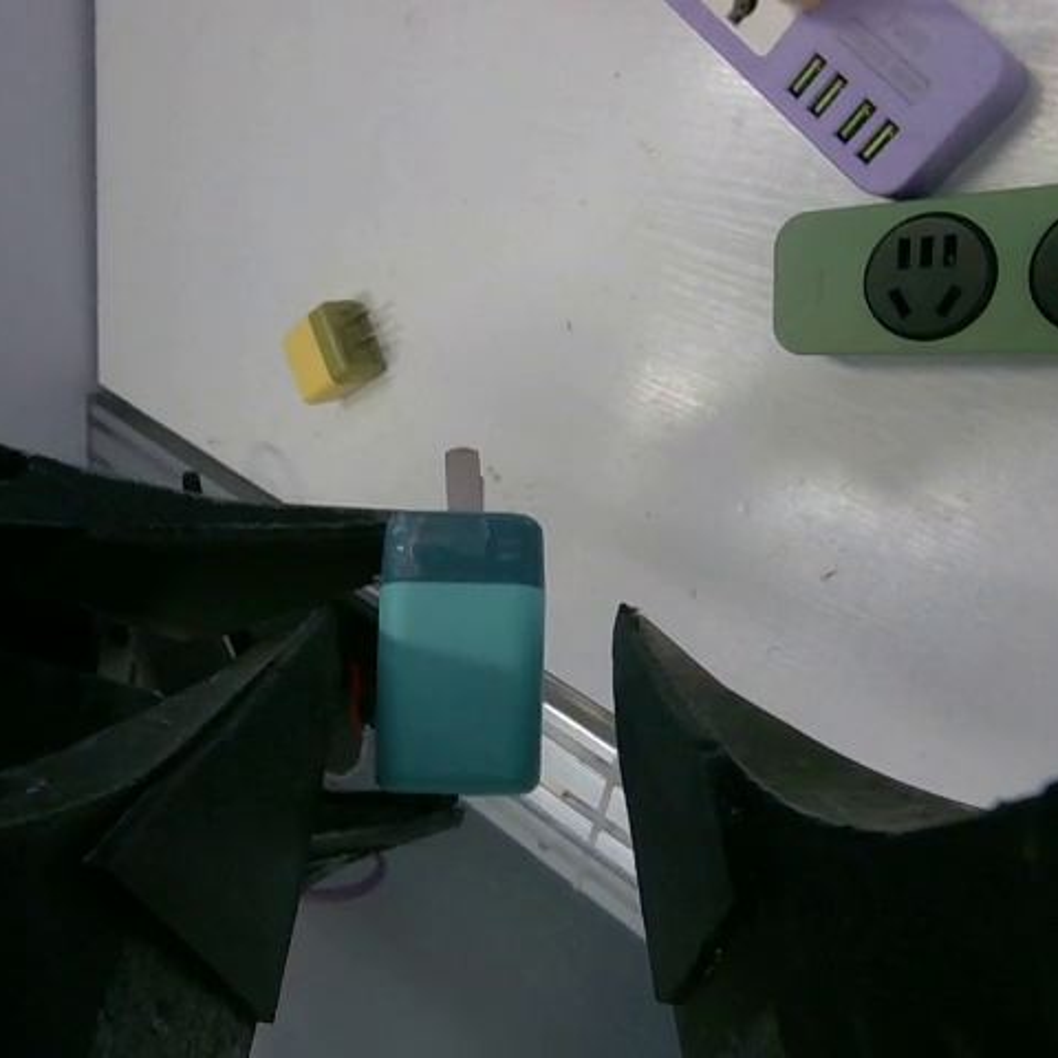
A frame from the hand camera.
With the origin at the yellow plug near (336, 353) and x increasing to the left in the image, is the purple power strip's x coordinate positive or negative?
Negative
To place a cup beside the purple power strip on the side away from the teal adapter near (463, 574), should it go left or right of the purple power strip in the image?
Right
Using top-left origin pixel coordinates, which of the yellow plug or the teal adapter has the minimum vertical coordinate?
The yellow plug
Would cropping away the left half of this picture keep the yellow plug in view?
No
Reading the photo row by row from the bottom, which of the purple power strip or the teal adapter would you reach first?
The teal adapter
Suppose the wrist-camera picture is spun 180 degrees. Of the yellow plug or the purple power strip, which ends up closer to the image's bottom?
The purple power strip
